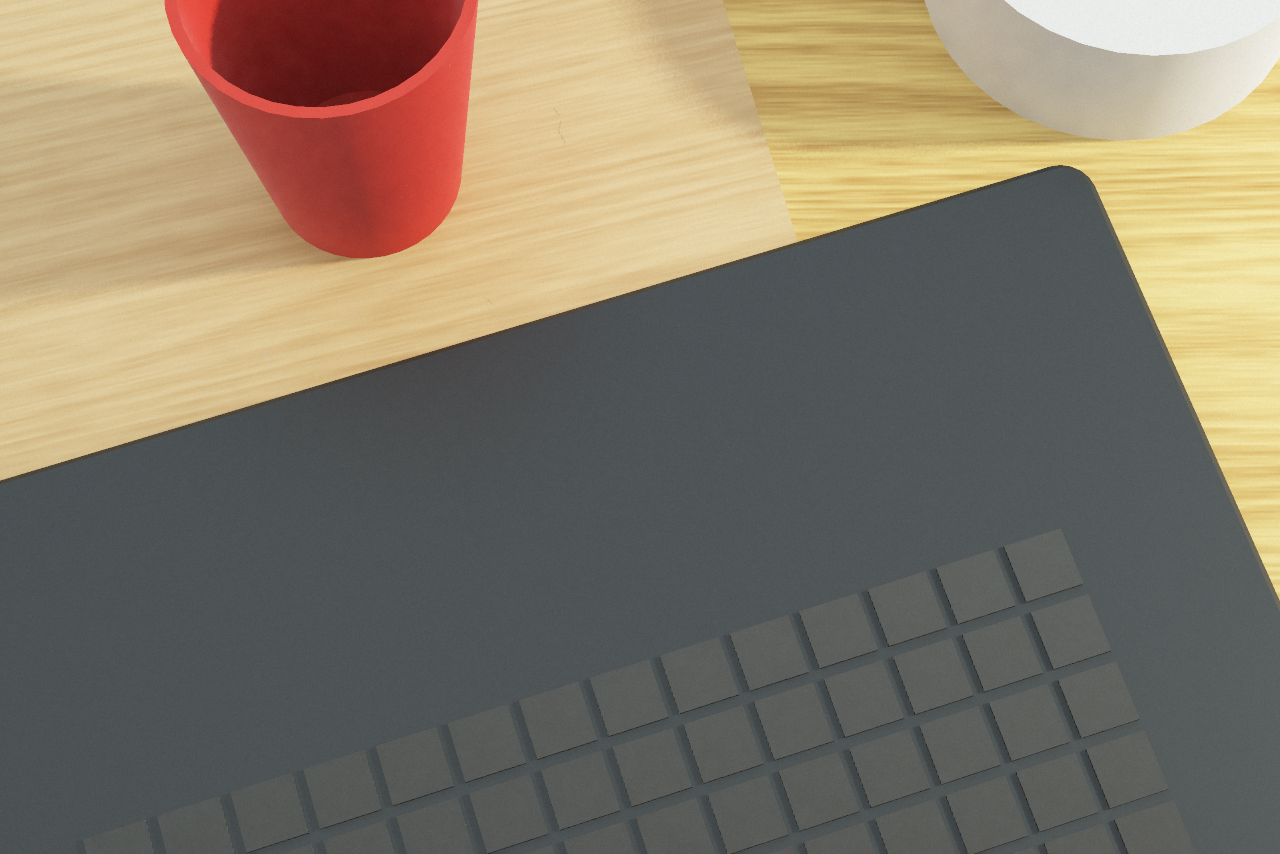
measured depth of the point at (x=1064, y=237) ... 65cm.
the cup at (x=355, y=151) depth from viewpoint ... 59cm.
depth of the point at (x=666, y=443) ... 63cm.
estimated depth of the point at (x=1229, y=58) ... 65cm.
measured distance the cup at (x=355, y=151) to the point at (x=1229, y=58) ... 24cm.
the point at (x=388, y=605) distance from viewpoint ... 62cm.
